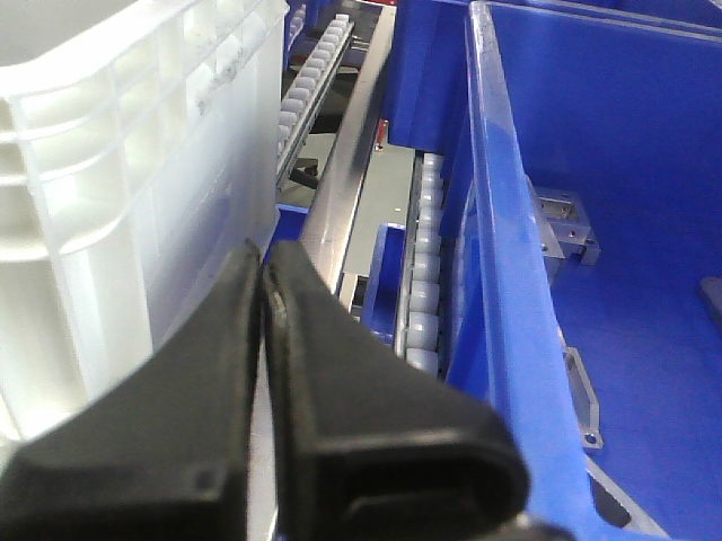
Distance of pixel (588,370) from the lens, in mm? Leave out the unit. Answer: 388
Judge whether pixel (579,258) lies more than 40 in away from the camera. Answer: No
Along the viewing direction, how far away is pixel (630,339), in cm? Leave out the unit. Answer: 41.8
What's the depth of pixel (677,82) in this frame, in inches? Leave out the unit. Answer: 19.4
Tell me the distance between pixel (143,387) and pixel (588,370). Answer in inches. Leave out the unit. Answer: 14.6
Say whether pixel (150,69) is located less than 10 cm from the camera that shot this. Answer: No
